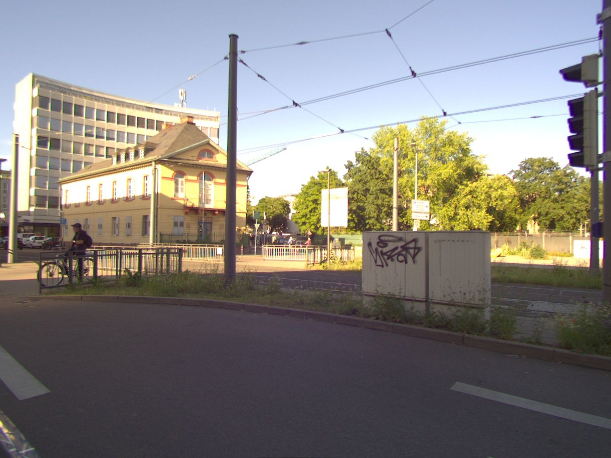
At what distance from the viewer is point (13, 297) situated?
7.69m

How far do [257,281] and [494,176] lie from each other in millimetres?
55292

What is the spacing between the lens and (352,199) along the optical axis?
230 feet

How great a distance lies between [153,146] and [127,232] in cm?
971

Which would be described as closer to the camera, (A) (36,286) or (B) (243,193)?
(A) (36,286)

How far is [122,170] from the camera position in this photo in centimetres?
4204

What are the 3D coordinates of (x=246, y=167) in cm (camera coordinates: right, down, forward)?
(-661, -662, 4215)

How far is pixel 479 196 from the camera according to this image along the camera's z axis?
6897 centimetres

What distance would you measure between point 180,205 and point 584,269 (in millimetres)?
34007

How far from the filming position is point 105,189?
44530mm

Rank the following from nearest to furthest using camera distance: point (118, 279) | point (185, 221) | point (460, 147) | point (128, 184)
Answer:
point (118, 279)
point (185, 221)
point (128, 184)
point (460, 147)

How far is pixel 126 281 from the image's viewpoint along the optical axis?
9.81 m

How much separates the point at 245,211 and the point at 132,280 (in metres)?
32.7

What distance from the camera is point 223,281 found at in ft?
32.5

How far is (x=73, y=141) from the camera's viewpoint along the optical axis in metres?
65.6

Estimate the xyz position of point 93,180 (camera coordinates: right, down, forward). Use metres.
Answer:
(-26.17, -5.87, 46.57)

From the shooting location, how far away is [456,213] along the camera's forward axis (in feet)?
233

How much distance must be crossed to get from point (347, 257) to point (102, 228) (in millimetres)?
35597

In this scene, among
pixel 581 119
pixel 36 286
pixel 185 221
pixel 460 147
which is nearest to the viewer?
pixel 581 119

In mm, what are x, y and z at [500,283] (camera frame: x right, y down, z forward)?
(2599, 710, 5124)

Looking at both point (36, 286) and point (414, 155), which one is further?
point (414, 155)

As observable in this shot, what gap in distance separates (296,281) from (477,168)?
59.4 metres

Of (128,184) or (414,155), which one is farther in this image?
(414,155)
